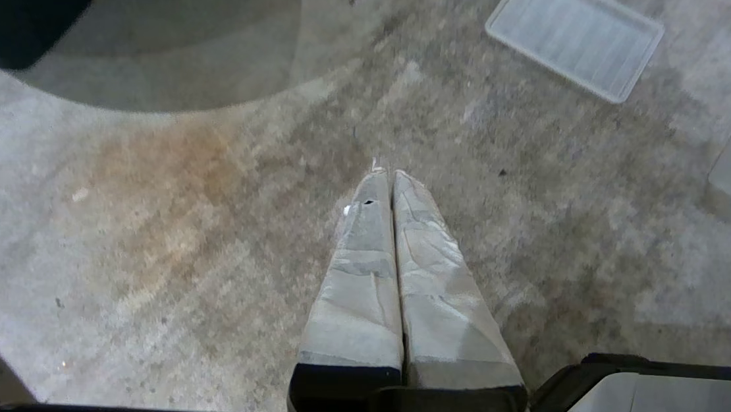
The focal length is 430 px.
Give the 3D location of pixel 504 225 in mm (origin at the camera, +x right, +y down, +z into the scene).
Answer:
(219, 32, 685)

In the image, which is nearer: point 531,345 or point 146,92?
point 531,345

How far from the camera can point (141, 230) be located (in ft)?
2.191

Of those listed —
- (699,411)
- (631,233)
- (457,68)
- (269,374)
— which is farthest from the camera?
(457,68)

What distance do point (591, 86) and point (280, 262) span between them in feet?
2.008

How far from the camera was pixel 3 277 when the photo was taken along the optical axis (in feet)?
2.109

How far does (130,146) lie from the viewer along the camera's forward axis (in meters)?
0.707

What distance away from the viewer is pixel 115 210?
26.61 inches

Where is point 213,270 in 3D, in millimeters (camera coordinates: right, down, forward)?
(-239, 101, 654)

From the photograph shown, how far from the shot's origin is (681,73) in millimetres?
767

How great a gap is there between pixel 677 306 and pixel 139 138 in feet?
2.964

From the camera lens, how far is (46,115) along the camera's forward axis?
71.9 cm

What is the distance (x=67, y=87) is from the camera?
2.408 feet

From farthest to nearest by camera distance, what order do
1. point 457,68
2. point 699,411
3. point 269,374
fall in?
point 457,68, point 269,374, point 699,411

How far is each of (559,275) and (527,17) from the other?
1.544ft

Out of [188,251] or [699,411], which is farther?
[188,251]

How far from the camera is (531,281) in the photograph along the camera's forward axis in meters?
0.664

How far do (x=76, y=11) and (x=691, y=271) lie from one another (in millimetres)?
1141

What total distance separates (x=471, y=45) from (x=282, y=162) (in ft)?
1.315

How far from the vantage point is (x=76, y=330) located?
625 millimetres

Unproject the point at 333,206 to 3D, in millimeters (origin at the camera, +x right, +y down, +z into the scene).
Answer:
(-53, 2, 687)

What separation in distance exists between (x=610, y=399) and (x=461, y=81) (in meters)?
0.538
